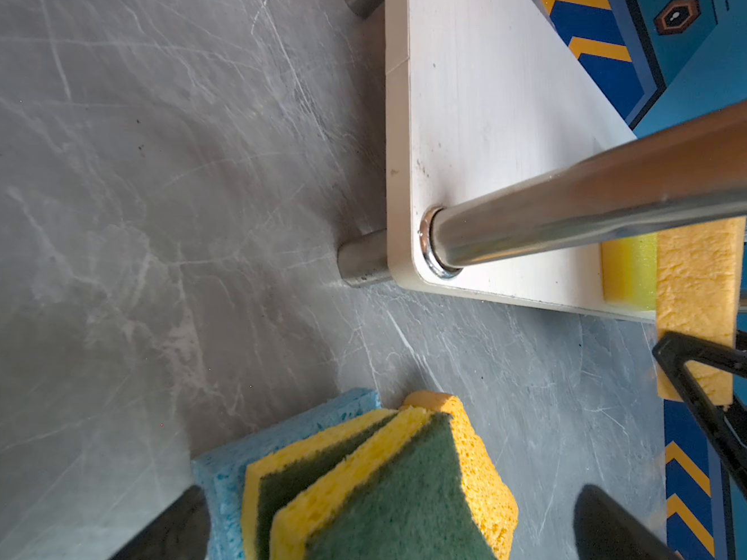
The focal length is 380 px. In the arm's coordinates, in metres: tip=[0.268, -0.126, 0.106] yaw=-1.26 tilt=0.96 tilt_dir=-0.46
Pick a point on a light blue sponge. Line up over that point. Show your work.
Light blue sponge: at (218, 466)
Spot straight below the gripper: (331, 488)
Gap right in the image ≈ -0.014 m
Gap up in the image ≈ 0.000 m
Image right, in the arm's axes = (cos(yaw), sin(yaw)) = (cos(-1.26), sin(-1.26)) = (0.306, -0.952)
Image up, in the arm's axes = (-sin(yaw), cos(yaw)) = (0.952, 0.306)
Move = gap right · image right + gap up · image up = -0.014 · (0.306, -0.952) + 0.000 · (0.952, 0.306) = (-0.004, 0.013) m
New position = tip + move = (0.268, -0.126) + (-0.004, 0.013) = (0.264, -0.113) m
Distance to move = √((-0.004)² + 0.013²) = 0.014 m
Already lined up (within 0.02 m)? 0.014 < 0.02, so yes
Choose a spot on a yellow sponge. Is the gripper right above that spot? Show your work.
Yellow sponge: at (698, 286)
Spot straight below the gripper: (331, 488)
Gap right in the image ≈ 0.171 m
Gap up in the image ≈ 0.067 m
Image right, in the arm's axes = (cos(yaw), sin(yaw)) = (cos(-1.26), sin(-1.26)) = (0.306, -0.952)
Image up, in the arm's axes = (-sin(yaw), cos(yaw)) = (0.952, 0.306)
Move = gap right · image right + gap up · image up = 0.171 · (0.306, -0.952) + 0.067 · (0.952, 0.306) = (0.116, -0.142) m
New position = tip + move = (0.268, -0.126) + (0.116, -0.142) = (0.384, -0.268) m
Distance to move = √(0.116² + (-0.142)²) = 0.183 m
Lined up (within 0.02 m)? 0.183 ≥ 0.02, so no
